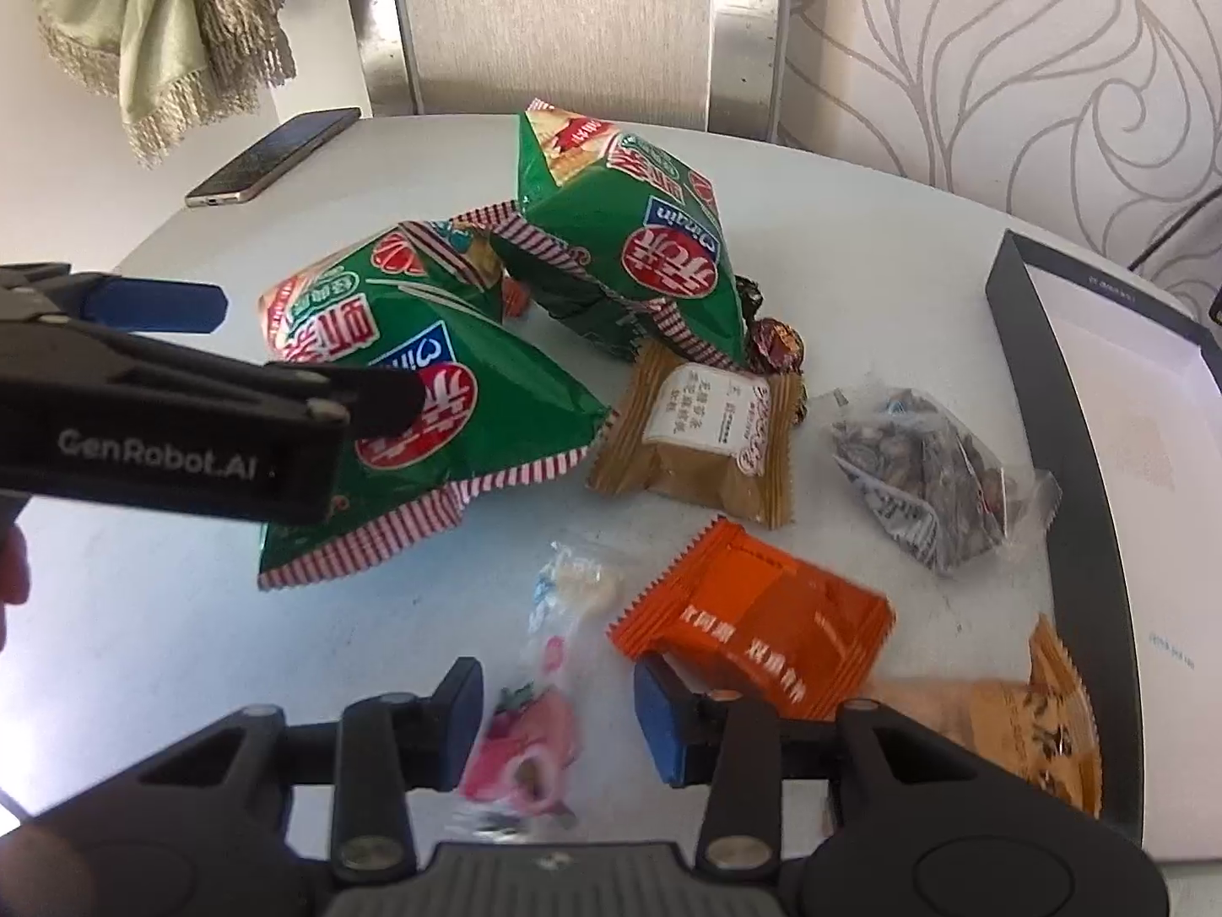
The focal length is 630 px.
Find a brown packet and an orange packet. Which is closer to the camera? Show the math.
Brown packet: pixel (704, 436), depth: about 19.0 cm
Orange packet: pixel (741, 611), depth: about 16.2 cm
Comparison: 16.2 < 19.0
Closer to the camera: orange packet
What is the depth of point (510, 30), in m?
0.417
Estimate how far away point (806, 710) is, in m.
0.147
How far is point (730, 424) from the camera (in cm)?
19.1
